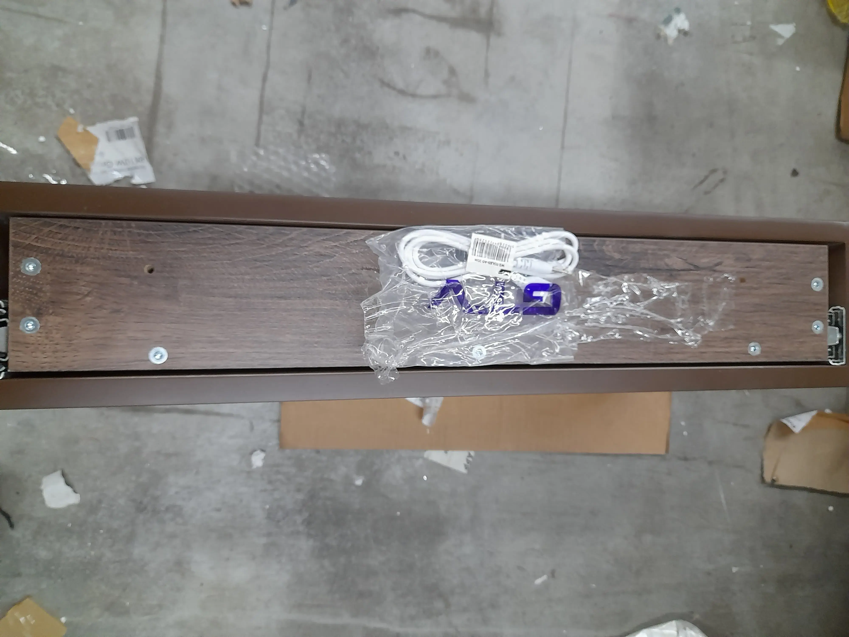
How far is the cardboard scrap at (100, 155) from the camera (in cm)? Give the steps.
Edge pixels: (60, 126), (154, 180)
Actual span ≈ 11.9 cm
Span in pixels = √((154 − 60)² + (180 − 126)²) = 108 px
Focal length ≈ 610 px
Distance from the camera = focal length × actual span ÷ span in pixels = 610 × 11.9 ÷ 108 = 67.2 cm
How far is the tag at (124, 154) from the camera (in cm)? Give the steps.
Edge pixels: (88, 174), (154, 174)
Actual span ≈ 7.3 cm
Span in pixels = 154 − 88 = 66 px
Distance from the camera = focal length × actual span ÷ span in pixels = 610 × 7.3 ÷ 66 = 67.5 cm
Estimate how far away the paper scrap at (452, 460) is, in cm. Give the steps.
Edge pixels: (423, 457), (472, 459)
Actual span ≈ 6.0 cm
Span in pixels = √((472 − 423)² + (459 − 457)²) = 49 px
Distance from the camera = focal length × actual span ÷ span in pixels = 610 × 6.0 ÷ 49 = 74.7 cm
